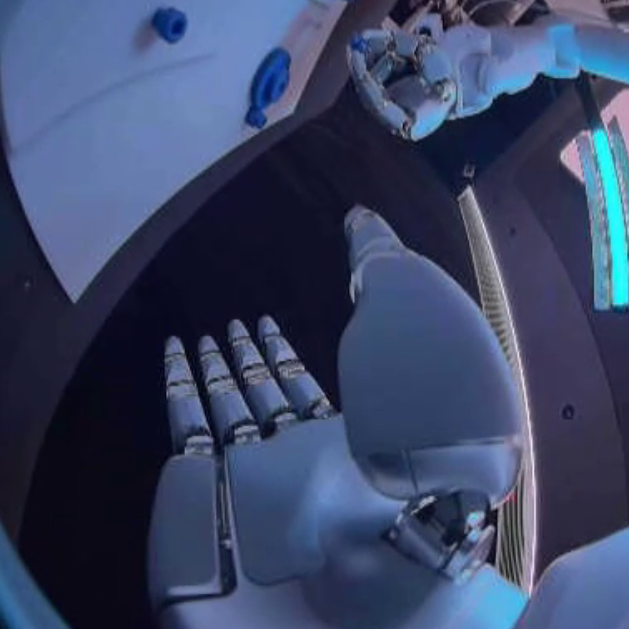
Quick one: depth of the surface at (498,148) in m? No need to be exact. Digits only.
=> 1.9
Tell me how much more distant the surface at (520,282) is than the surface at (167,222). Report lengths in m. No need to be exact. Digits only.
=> 1.2
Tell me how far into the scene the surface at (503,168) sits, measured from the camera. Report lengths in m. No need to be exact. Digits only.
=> 1.9
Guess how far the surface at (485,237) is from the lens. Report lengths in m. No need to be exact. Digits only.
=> 1.9
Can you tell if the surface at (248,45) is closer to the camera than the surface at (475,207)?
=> yes
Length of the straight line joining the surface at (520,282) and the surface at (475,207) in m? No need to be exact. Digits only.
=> 1.2
